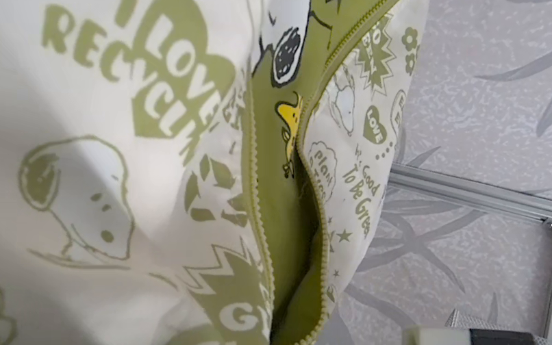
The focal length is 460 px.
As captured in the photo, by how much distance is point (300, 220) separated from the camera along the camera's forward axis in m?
0.298

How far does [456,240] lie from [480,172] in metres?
0.124

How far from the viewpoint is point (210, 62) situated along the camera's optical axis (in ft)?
0.430

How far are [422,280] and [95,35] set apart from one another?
0.861 m

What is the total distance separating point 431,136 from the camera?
895 millimetres

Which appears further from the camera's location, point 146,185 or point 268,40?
point 268,40

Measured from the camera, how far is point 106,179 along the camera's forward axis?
0.379ft

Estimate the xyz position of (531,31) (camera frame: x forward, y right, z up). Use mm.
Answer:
(693, 326, 162)

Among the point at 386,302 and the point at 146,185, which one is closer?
the point at 146,185

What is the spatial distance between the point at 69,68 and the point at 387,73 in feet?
1.124

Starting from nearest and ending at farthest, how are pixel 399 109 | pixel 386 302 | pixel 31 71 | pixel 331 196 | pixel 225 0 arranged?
pixel 31 71 → pixel 225 0 → pixel 331 196 → pixel 399 109 → pixel 386 302

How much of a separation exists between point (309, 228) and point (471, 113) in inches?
23.87

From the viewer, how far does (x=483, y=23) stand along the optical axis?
0.705 metres

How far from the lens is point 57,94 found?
99mm

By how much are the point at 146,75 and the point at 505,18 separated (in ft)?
2.215

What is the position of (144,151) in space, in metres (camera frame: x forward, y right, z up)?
(0.124, -0.036, 0.005)

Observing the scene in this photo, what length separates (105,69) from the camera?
108mm

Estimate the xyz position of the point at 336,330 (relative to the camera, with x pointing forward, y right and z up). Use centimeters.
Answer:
(83.8, 10.9, -27.6)

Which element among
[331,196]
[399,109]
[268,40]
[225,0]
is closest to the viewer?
[225,0]

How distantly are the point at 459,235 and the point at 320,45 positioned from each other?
701mm

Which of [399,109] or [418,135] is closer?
[399,109]

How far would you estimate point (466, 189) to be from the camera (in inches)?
37.06

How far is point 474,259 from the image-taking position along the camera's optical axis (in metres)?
0.891
